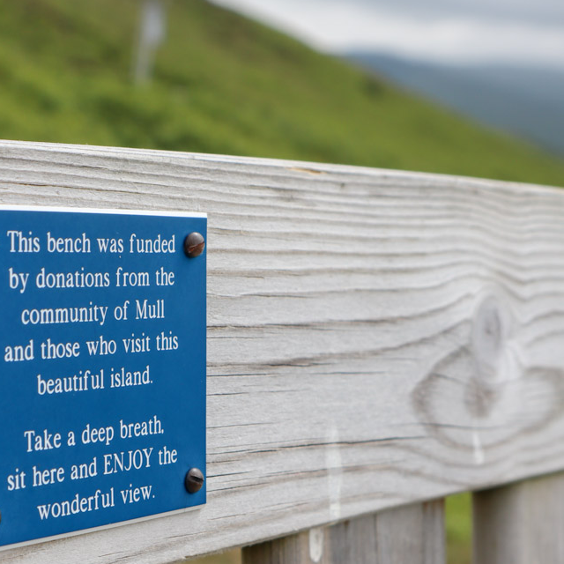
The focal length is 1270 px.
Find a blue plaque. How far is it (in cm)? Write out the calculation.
Position in the image: (74, 370)
Edge pixels: (60, 536), (89, 211)
Apparent span = √((89 - 60)² + (536 - 211)²) = 326 px
Physical span ≈ 9.8 cm
Distance = focal length × physical span / apparent span = 1270 × 9.8 / 326 = 38.2 cm
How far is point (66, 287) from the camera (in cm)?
37.8
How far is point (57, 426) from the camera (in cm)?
38.0
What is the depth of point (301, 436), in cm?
45.1
